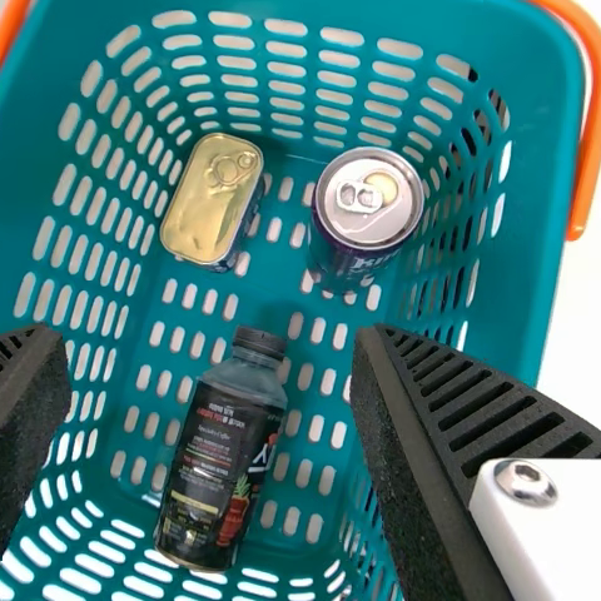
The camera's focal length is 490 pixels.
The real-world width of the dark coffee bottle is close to 60 millimeters.
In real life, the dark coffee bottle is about 161 millimeters long.
